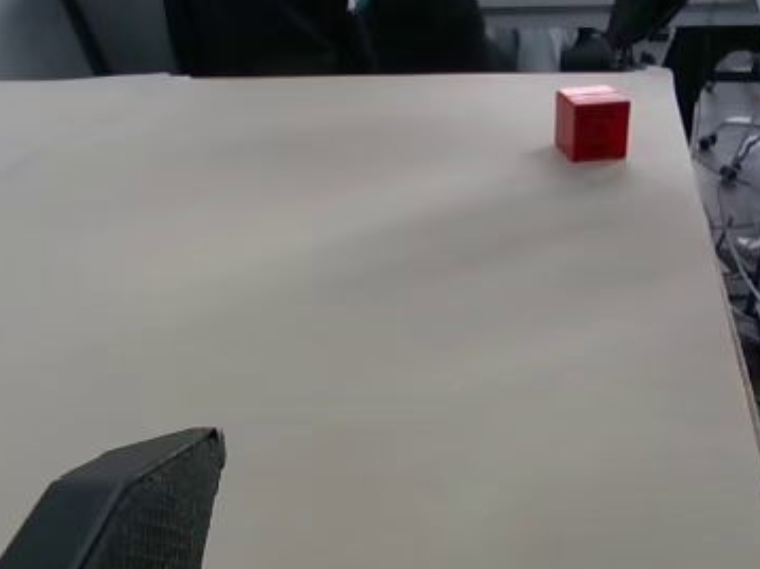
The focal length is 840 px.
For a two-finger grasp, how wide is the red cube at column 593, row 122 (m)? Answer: ~0.042 metres
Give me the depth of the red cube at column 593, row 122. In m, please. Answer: ~0.458 metres
